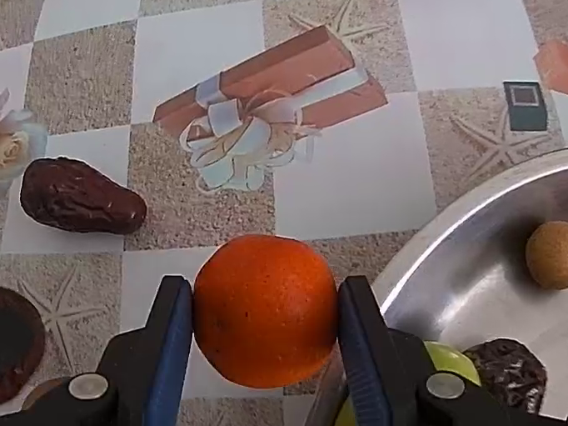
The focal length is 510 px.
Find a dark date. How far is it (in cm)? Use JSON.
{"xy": [64, 193], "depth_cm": 19.8}
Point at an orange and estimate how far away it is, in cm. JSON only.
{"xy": [263, 299], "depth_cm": 11.1}
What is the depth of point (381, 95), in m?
0.221
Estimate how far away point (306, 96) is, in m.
0.227
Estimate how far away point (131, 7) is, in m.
0.266
